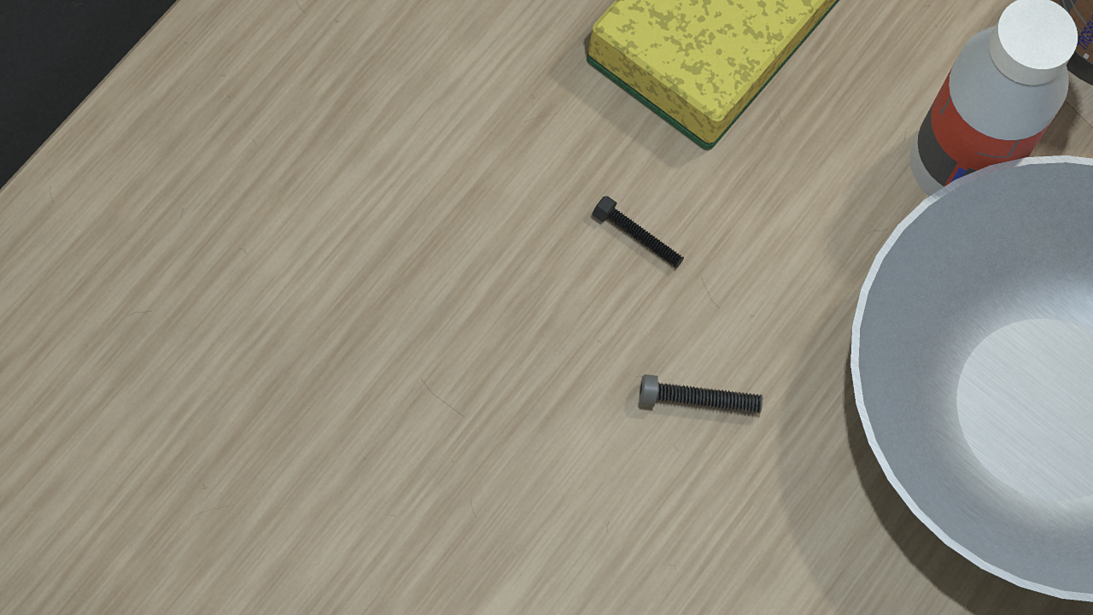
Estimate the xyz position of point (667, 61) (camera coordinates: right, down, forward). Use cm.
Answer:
(4.9, -10.0, 92.8)

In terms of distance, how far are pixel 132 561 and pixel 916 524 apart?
30.5 cm

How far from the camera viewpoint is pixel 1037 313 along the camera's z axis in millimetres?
930

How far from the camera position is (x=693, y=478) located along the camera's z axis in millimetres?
899

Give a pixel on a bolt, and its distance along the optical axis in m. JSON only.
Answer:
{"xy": [696, 395], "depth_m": 0.902}

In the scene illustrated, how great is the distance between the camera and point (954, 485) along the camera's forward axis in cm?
89.6

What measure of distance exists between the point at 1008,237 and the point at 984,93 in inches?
3.10

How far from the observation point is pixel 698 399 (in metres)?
0.902

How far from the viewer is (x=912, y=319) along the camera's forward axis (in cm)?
91.1

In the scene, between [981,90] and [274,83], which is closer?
[981,90]

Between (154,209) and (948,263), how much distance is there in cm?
32.0

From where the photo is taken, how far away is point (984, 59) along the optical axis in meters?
0.864

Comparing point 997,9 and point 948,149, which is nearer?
point 948,149

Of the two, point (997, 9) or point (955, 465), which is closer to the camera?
point (955, 465)

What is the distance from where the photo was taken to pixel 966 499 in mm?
894

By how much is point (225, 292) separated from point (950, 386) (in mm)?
292

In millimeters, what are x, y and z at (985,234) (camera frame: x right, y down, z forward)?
(177, -29, 919)

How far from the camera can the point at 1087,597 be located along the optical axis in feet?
2.764
